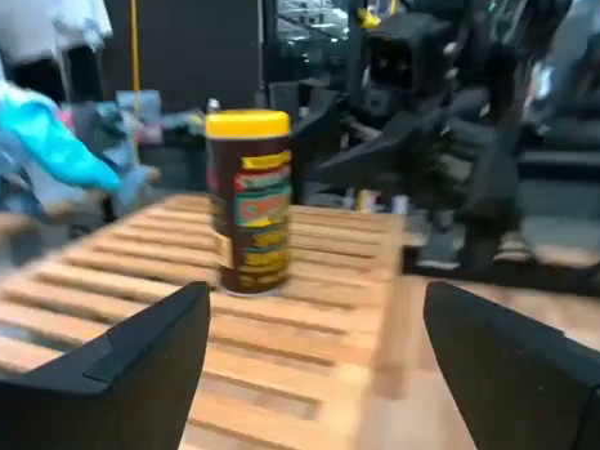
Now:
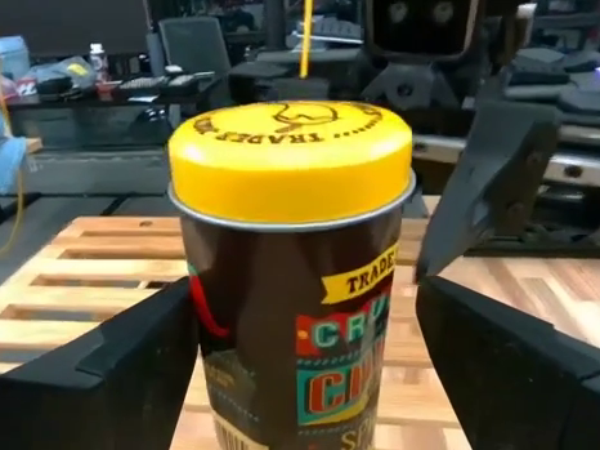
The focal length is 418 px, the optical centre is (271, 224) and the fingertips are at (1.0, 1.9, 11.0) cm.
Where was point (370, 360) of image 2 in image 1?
[270, 202]
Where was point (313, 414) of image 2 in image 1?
[242, 220]
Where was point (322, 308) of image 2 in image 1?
[243, 169]
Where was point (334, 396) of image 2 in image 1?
[250, 212]
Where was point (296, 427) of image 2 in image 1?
[236, 226]
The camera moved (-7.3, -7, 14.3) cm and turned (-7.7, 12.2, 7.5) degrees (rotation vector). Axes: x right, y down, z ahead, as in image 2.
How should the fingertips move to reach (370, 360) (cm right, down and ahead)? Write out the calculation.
In image 1: (270, 202)
Lens distortion: small
Without the rotation = (270, 202) rotated by (7.7, -12.2, -7.5) degrees = (172, 150)
Parallax in y = 150 − 360 = -210 px
Pixels from centre = 150 − 224 = -74 px
Depth = (focal length × move down − pixels from centre × move ahead) / parallax = (418 × (-7) − (-74) × 14.3) / (-210) = (-2926 − (-1058.2)) / (-210) = -1867.8 / (-210) = 8.9 cm
Right of the camera = (x − centre x) × depth / focal length = (370 − 271) × 8.9 / 418 = 2.1 cm
Down from the camera = (y − centre y) × depth / focal length = (360 − 224) × 8.9 / 418 = 2.9 cm
From the fingertips = (right, down, depth) − fingertips = (2.1, 2.9, 8.9) − (1.0, 1.9, 11.0) = (1.1, 1.0, -2.1) cm
Between the fingers? yes
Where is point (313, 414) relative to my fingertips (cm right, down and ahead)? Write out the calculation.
In image 1: (242, 220)
Lens distortion: small
Without the rotation = (242, 220) rotated by (7.7, -12.2, -7.5) degrees = (145, 172)
Parallax in y = 172 − 414 = -242 px
Pixels from centre = 172 − 224 = -52 px
Depth = (focal length × move down − pixels from centre × move ahead) / parallax = (418 × (-7) − (-52) × 14.3) / (-242) = (-2926 − (-743.6)) / (-242) = -2182.4 / (-242) = 9.0 cm
Right of the camera = (x − centre x) × depth / focal length = (313 − 271) × 9.0 / 418 = 0.9 cm
Down from the camera = (y − centre y) × depth / focal length = (414 − 224) × 9.0 / 418 = 4.1 cm
From the fingertips = (right, down, depth) − fingertips = (0.9, 4.1, 9.0) − (1.0, 1.9, 11.0) = (-0.1, 2.2, -2.0) cm
Between the fingers? maybe
